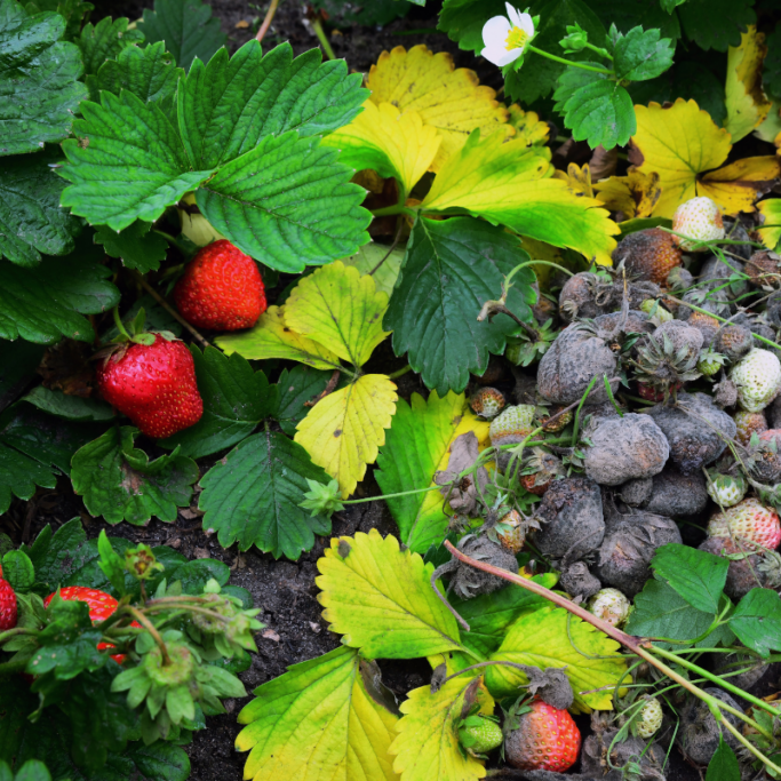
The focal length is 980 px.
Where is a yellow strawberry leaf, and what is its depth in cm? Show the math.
Location: (520, 194)
Opposite edges: (447, 161), (616, 241)
Span in the image = √((616 − 447)² + (241 − 161)²) = 187 px
Real span ≈ 6.5 cm
Distance = focal length × real span / span in the image = 980 × 6.5 / 187 = 34.1 cm
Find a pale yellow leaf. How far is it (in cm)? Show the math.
Location: (436, 95)
Opposite edges: (377, 62), (501, 126)
Span in the image = √((501 − 377)² + (126 − 62)²) = 140 px
Real span ≈ 5.3 cm
Distance = focal length × real span / span in the image = 980 × 5.3 / 140 = 37.1 cm
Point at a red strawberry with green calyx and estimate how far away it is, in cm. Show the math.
Location: (151, 382)
Opposite edges: (114, 312), (188, 428)
Span in the image = √((188 − 114)² + (428 − 312)²) = 138 px
Real span ≈ 4.2 cm
Distance = focal length × real span / span in the image = 980 × 4.2 / 138 = 29.8 cm
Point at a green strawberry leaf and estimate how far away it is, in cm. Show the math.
Location: (262, 100)
Opposite edges: (178, 118), (360, 79)
Span in the image = √((360 − 178)² + (118 − 79)²) = 186 px
Real span ≈ 5.7 cm
Distance = focal length × real span / span in the image = 980 × 5.7 / 186 = 30.0 cm
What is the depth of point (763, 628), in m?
0.280
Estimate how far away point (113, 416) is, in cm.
31.2
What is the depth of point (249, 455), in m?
0.318
